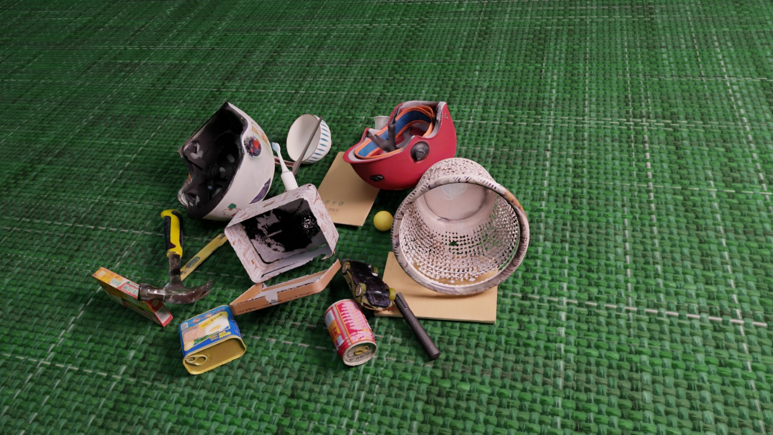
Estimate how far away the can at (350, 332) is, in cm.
92.6
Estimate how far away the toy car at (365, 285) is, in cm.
98.8
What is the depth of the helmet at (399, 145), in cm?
113.2
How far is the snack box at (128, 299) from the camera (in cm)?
104.5
